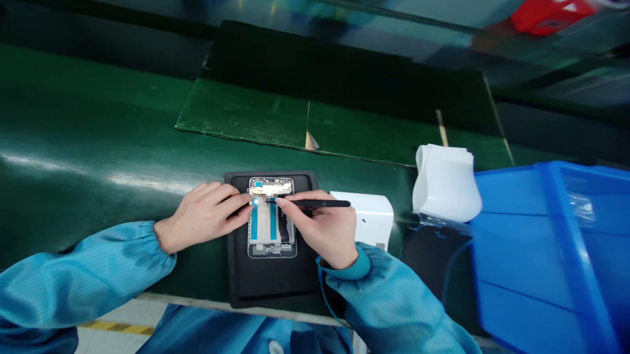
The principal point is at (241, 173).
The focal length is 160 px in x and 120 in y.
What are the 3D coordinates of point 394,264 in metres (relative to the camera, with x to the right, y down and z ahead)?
(0.180, 0.142, 0.183)

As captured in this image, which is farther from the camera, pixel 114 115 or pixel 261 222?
pixel 114 115

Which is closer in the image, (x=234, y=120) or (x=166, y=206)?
(x=166, y=206)

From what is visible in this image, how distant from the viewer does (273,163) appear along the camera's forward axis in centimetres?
29.2

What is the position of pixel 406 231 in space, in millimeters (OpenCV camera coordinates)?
(298, 139, 282)

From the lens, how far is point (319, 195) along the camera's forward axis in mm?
202

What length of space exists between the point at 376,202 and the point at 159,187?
0.376m

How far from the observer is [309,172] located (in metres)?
0.272

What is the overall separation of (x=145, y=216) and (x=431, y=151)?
0.540 metres

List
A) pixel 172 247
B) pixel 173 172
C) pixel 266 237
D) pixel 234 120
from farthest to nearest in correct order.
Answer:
pixel 234 120 → pixel 173 172 → pixel 266 237 → pixel 172 247

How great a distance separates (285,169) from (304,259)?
7.52 inches

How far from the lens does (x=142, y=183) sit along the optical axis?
0.260m

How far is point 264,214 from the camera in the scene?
9.96 inches

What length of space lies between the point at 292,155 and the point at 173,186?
230mm

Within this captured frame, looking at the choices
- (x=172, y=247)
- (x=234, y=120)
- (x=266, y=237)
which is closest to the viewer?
(x=172, y=247)

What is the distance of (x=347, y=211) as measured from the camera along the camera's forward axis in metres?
0.181

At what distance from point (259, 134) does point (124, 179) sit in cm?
25.5

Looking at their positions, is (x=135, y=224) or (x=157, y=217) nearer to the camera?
(x=135, y=224)

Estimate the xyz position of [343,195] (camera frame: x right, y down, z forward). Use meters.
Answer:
(0.182, 0.053, 0.279)

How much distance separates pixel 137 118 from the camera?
0.976 ft

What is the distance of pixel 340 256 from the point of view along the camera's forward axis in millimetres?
184

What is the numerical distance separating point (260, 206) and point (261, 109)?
246 mm

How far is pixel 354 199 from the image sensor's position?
27.5 centimetres
